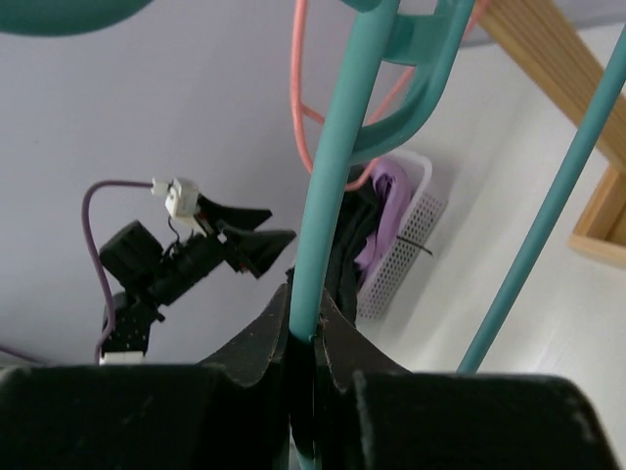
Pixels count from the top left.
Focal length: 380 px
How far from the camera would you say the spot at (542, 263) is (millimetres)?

523 mm.

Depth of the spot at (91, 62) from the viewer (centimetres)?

Close to 66.5 cm.

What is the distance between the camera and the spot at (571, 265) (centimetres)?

Looks like 49.0 cm.

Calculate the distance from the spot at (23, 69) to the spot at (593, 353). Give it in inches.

I'd say 36.4 in.

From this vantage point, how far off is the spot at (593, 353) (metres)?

The spot at (593, 353) sits about 0.438 m away.

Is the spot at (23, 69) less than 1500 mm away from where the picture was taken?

yes

